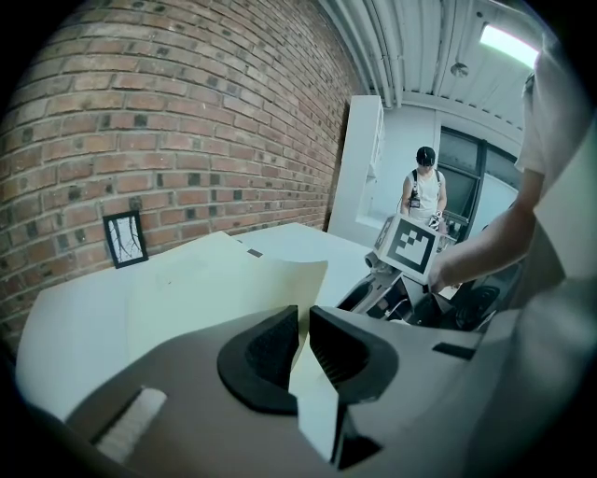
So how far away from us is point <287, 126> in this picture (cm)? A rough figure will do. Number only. 63
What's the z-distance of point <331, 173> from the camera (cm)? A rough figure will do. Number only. 121
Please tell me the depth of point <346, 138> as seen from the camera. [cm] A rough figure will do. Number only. 107
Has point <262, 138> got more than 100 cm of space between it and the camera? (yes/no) no
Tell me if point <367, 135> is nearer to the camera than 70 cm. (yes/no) no
